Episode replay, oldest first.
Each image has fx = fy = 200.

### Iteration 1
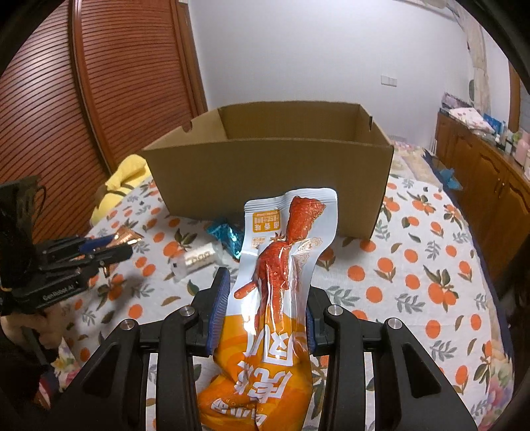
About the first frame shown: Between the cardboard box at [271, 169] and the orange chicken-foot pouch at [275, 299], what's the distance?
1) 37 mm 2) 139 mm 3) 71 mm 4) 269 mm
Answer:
2
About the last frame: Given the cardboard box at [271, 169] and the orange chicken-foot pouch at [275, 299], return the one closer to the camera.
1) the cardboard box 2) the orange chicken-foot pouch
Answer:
2

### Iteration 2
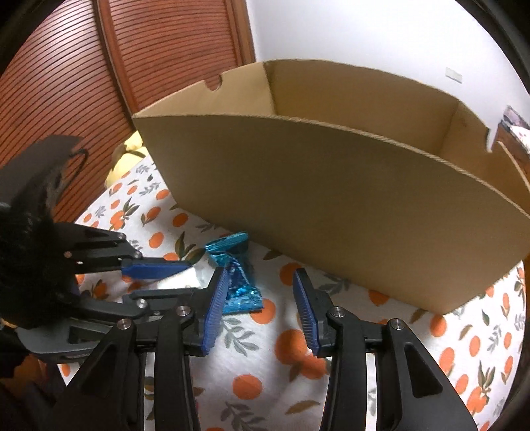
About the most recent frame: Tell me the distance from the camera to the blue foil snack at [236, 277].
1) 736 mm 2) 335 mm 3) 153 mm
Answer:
3
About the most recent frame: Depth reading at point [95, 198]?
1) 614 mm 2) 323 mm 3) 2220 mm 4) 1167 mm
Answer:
1

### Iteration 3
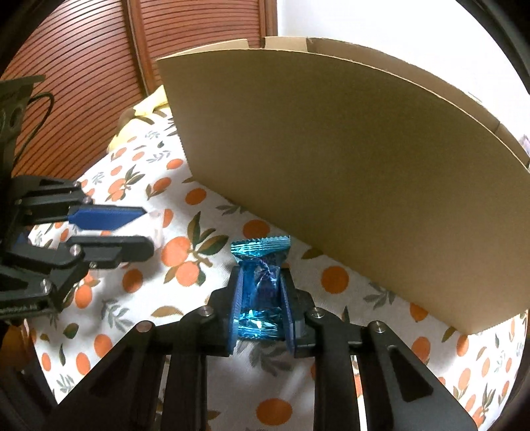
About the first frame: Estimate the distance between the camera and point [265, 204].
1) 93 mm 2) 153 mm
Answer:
2
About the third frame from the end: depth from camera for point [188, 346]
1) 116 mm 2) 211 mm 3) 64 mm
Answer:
3

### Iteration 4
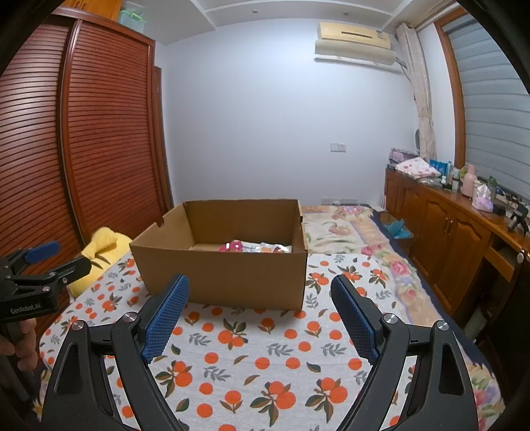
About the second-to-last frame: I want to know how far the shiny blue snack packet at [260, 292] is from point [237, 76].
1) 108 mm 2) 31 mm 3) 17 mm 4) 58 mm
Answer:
1
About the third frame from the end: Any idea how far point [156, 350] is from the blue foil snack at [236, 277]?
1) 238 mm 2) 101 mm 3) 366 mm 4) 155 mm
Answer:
2
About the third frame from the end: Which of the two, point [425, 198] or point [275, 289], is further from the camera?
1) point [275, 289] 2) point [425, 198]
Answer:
1
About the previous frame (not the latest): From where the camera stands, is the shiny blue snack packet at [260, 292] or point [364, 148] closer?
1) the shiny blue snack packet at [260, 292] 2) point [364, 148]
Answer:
2
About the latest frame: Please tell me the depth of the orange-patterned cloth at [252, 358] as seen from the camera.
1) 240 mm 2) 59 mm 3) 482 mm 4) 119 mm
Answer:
1
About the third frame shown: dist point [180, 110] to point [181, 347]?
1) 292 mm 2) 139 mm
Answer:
2
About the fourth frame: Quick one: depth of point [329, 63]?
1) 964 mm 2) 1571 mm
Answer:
2
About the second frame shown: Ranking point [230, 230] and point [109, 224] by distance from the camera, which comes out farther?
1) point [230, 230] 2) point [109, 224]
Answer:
2
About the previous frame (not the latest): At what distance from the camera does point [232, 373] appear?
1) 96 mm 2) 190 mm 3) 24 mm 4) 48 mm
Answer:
1
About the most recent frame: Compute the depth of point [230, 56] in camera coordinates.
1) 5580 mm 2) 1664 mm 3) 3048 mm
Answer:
2
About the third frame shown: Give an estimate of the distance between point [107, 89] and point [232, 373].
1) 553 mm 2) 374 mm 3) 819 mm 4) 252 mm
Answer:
3
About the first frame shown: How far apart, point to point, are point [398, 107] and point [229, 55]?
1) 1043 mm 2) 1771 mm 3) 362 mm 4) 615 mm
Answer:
2
